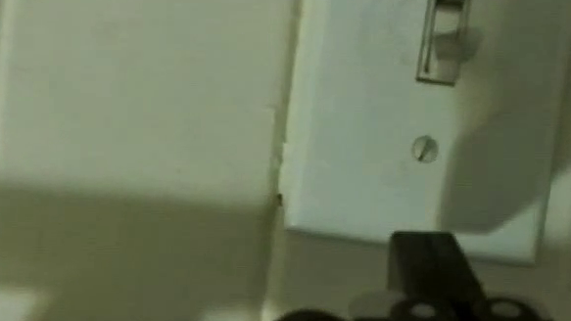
the switch located at [444, 37] range from camera (cm) = 19.5
the cream-yellow wall located at [146, 40] range from camera (cm) = 20.2
point [91, 32] range from camera (cm) = 20.2
point [44, 188] range from camera (cm) = 20.3
point [321, 203] range from camera (cm) = 19.7
